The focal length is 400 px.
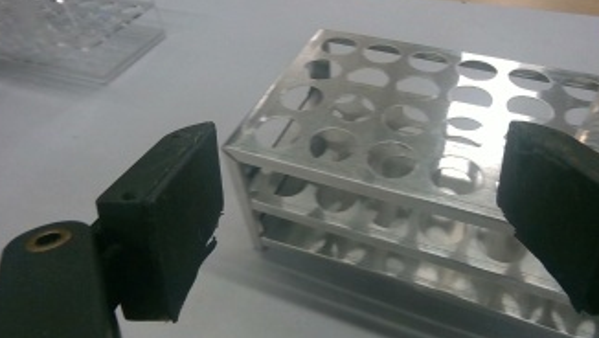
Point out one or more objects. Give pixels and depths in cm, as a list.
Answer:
- metal rack (384, 169): 14.5 cm

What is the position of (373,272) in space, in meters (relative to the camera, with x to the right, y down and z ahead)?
(0.034, 0.047, 0.179)

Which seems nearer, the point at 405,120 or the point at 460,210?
the point at 460,210

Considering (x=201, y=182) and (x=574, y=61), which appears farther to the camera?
(x=574, y=61)

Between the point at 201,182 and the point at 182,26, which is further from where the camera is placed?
the point at 182,26

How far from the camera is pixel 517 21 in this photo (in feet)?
1.155

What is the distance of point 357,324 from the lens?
0.180 metres

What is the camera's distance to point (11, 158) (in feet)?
0.904

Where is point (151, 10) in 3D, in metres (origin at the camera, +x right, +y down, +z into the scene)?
(-0.149, -0.161, 0.409)

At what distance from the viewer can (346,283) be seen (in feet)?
0.637

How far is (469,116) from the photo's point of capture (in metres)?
0.158

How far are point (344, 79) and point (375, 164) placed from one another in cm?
5.2

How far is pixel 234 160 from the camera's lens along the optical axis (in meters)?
0.161

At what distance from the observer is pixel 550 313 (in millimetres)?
152

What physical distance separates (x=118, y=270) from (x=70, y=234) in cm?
1.0

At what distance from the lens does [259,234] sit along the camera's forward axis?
0.198 m

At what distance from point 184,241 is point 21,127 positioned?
0.281 meters

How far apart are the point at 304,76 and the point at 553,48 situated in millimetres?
256
